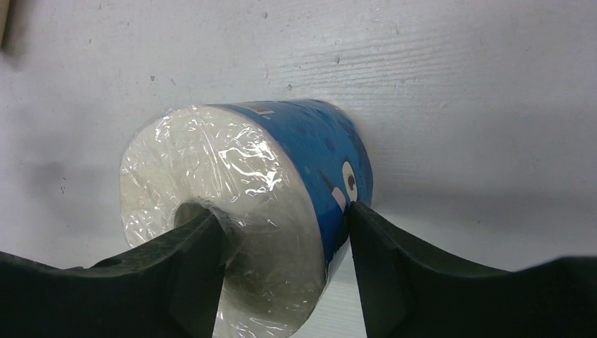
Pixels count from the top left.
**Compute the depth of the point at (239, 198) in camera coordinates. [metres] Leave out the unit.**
0.114

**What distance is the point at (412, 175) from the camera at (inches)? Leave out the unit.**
7.5

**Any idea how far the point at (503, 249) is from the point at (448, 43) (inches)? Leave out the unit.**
4.9

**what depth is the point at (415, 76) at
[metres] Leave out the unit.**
0.180

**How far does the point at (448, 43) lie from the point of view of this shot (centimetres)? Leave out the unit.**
17.0

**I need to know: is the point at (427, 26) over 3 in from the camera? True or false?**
true

